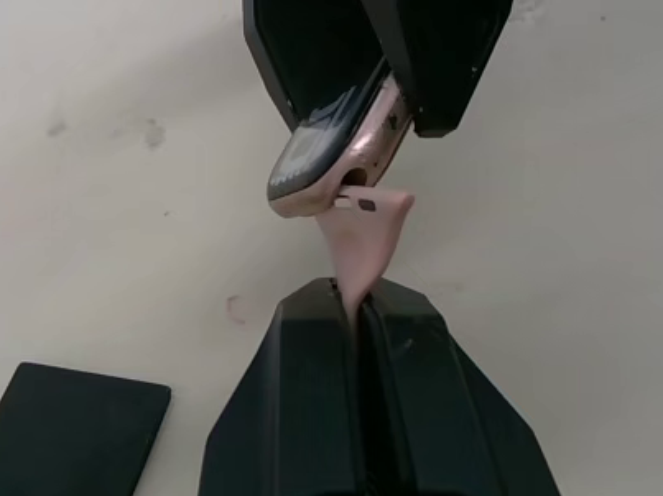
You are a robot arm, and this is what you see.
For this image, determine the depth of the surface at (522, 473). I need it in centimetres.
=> approximately 6.4 centimetres
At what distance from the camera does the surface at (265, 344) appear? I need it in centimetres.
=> approximately 7.6 centimetres
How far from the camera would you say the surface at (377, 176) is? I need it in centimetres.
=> approximately 9.4 centimetres
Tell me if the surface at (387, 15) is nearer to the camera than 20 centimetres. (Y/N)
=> Y
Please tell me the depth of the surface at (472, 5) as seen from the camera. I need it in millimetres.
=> approximately 94 millimetres
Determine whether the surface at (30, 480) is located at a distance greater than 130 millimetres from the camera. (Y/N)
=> Y
